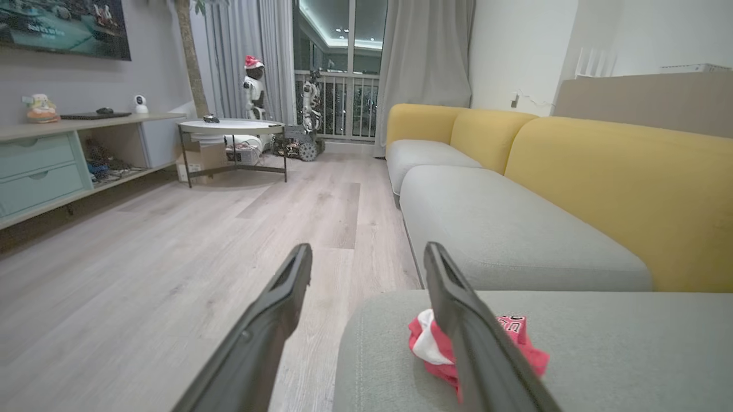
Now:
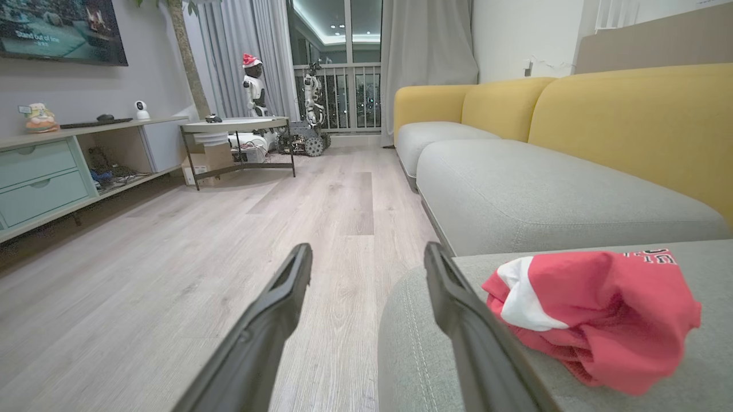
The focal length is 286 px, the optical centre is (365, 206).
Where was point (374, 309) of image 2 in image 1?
[345, 322]
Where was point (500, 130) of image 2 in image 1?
[482, 157]
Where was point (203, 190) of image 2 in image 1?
[195, 188]
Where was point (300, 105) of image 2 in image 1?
[298, 109]
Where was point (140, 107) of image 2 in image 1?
[139, 102]
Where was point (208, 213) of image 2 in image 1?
[199, 213]
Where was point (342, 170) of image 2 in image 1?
[333, 179]
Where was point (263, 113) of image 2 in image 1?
[261, 114]
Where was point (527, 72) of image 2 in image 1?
[513, 103]
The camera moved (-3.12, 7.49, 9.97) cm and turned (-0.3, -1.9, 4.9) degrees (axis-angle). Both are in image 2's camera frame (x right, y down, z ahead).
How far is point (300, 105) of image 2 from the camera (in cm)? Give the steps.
Same point in image 1: (298, 109)
Lens distortion: small
Without the rotation = (298, 109) rotated by (0.3, 1.9, -4.9) degrees = (300, 114)
Parallax in y = 114 − 105 = 9 px, too small to triangulate
Estimated depth ≈ 351.0 cm
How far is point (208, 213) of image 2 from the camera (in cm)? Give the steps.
Same point in image 1: (199, 213)
Lens distortion: small
Without the rotation = (199, 213) rotated by (0.3, 1.9, -4.9) degrees = (213, 225)
Parallax in y = 225 − 213 = 12 px
Pixels from centre = 225 − 206 = 19 px
Depth = (focal length × move down − pixels from centre × move ahead) / parallax = (286 × 7.49 − 19 × 9.97) / 12 = (2142.14 − 189.43) / 12 = 1952.71 / 12 = 162.7 cm
